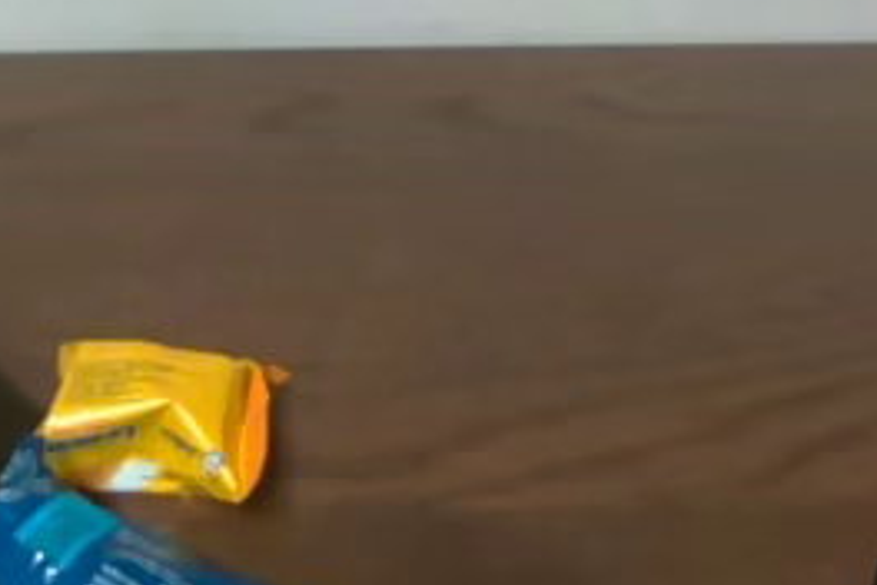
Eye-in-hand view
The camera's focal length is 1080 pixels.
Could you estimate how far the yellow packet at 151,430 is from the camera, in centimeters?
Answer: Its depth is about 30.8 centimeters.
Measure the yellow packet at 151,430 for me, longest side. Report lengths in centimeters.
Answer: About 6.2 centimeters.
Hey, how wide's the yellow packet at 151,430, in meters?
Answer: About 0.043 meters, judging by the image.
